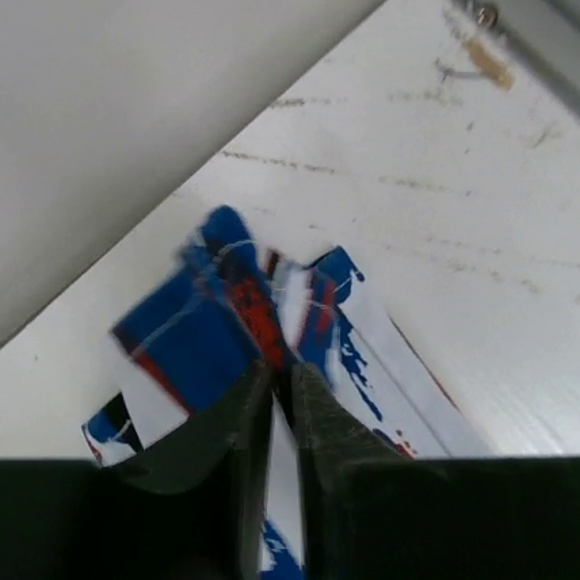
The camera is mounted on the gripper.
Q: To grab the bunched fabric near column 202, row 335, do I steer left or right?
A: left
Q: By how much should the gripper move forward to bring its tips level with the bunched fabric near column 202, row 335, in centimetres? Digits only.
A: 3.4
